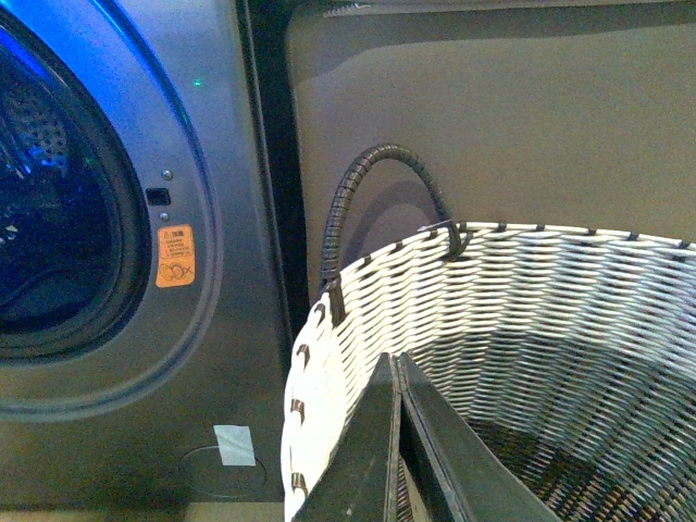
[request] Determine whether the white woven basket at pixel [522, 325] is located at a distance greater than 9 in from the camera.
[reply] Yes
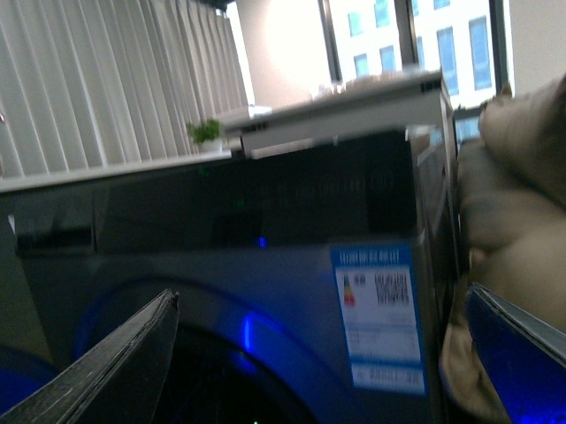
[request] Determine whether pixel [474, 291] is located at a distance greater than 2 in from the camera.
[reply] Yes
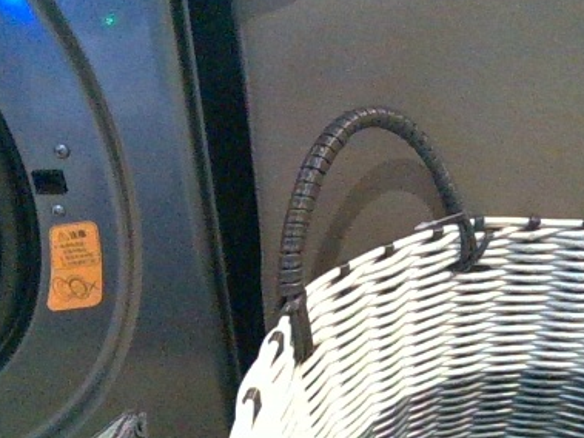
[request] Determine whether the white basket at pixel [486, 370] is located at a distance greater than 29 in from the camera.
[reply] No
